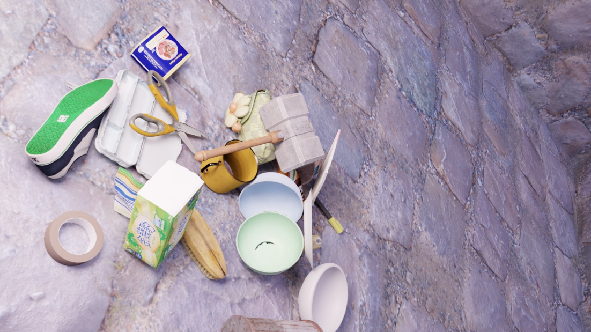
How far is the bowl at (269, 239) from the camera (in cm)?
111.6
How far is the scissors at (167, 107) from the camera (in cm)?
106.7
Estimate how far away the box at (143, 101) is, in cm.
103.0
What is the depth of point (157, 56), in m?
1.083
